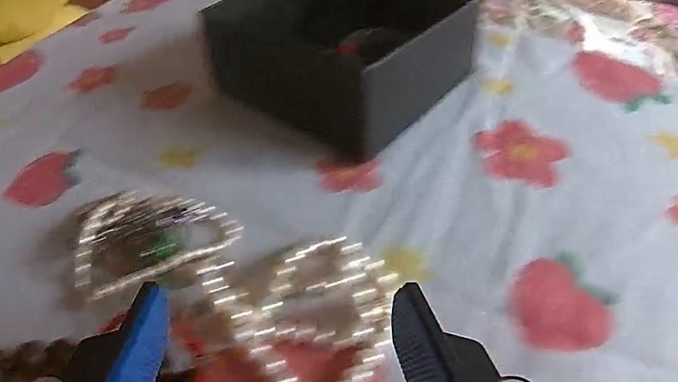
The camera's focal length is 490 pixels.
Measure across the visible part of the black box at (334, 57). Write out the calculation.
Physical span ≈ 15.5 cm
Edges: (203, 26), (455, 86)
Span in the image = sqrt((455 - 203)^2 + (86 - 26)^2) = 259 px
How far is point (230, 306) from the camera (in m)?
0.176
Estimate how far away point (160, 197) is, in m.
0.224
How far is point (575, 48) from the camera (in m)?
0.328
